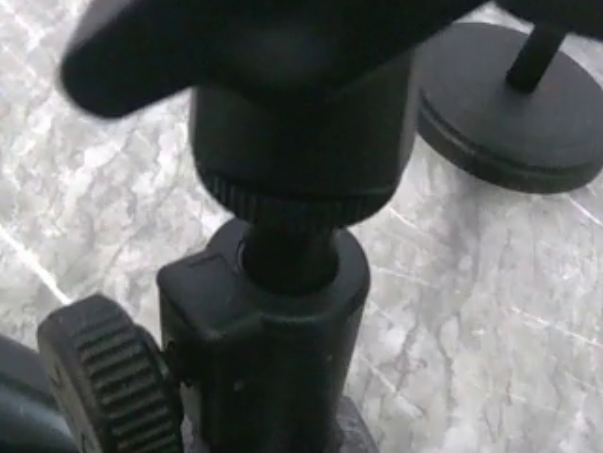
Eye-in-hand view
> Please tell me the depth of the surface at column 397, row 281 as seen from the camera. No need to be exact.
About 33 cm.
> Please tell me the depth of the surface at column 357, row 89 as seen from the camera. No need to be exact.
About 7 cm.
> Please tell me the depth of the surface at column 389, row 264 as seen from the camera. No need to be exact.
About 34 cm.
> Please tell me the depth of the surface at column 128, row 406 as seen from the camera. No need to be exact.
About 9 cm.
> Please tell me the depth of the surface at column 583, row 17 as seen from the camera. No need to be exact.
About 7 cm.
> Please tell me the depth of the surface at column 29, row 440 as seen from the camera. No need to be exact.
About 23 cm.
